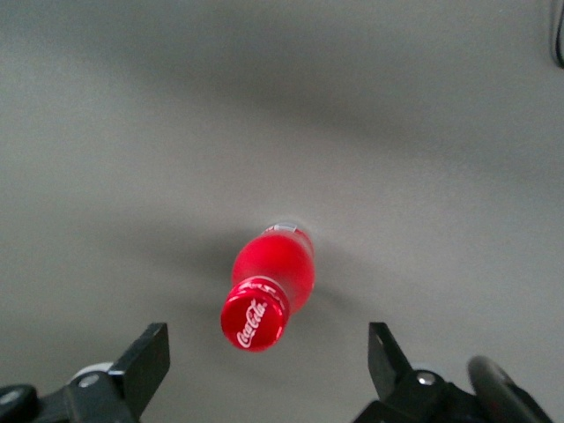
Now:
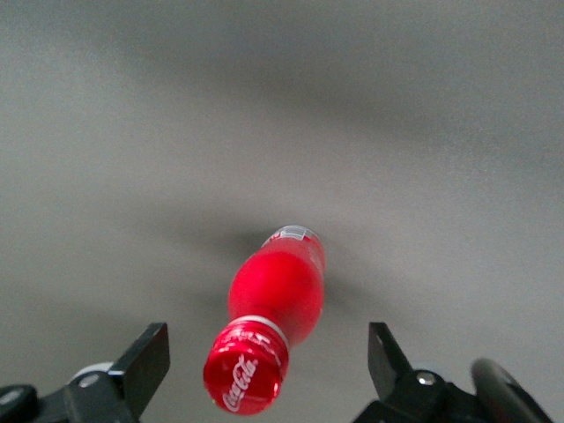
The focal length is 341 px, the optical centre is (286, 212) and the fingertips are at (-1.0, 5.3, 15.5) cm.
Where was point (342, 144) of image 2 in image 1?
[330, 149]
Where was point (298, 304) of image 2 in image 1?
[294, 275]
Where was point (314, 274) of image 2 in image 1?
[306, 256]
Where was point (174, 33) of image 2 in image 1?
[179, 47]
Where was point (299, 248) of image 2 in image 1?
[292, 235]
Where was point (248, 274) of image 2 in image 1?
[251, 251]
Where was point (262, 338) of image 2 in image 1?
[269, 288]
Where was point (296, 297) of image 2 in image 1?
[293, 269]
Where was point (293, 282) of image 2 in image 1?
[289, 257]
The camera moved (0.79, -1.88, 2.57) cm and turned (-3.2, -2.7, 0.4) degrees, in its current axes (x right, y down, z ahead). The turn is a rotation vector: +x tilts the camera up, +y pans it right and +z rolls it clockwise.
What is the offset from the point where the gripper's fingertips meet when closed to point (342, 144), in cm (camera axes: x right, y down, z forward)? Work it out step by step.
In image 1: (330, 149)
Lens distortion: small
With the camera's turn undone = (330, 149) rotated by (3.2, 2.7, -0.4) degrees = (347, 128)
Disparity in y = 128 − 144 = -16 px
Pixels from centre = 128 − 212 = -84 px
Depth = (focal length × move down − pixels from centre × move ahead) ÷ disparity = (341 × (-1.88) − (-84) × 2.57) ÷ (-16) = (-641.08 − (-215.88)) ÷ (-16) = -425.2 ÷ (-16) = 26.6 cm
Right of the camera = (x − centre x) × depth ÷ focal length = (342 − 286) × 26.6 ÷ 341 = 4.4 cm
Down from the camera = (y − centre y) × depth ÷ focal length = (144 − 212) × 26.6 ÷ 341 = -5.3 cm
Offset = (right, down, depth) − fingertips = (4.4, -5.3, 26.6) − (-1.0, 5.3, 15.5) = (5.4, -10.6, 11.1) cm
If I closed now, would that point be between the fingertips? no
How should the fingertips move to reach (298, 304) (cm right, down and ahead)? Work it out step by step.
In image 1: (294, 275)
Lens distortion: small
With the camera's turn undone = (294, 275) rotated by (3.2, 2.7, -0.4) degrees = (310, 255)
Disparity in y = 255 − 304 = -49 px
Pixels from centre = 255 − 212 = 43 px
Depth = (focal length × move down − pixels from centre × move ahead) ÷ disparity = (341 × (-1.88) − 43 × 2.57) ÷ (-49) = (-641.08 − 110.51) ÷ (-49) = -751.59 ÷ (-49) = 15.3 cm
Right of the camera = (x − centre x) × depth ÷ focal length = (298 − 286) × 15.3 ÷ 341 = 0.5 cm
Down from the camera = (y − centre y) × depth ÷ focal length = (304 − 212) × 15.3 ÷ 341 = 4.1 cm
Offset = (right, down, depth) − fingertips = (0.5, 4.1, 15.3) − (-1.0, 5.3, 15.5) = (1.5, -1.2, -0.2) cm
If I closed now, would that point be between the fingertips? maybe
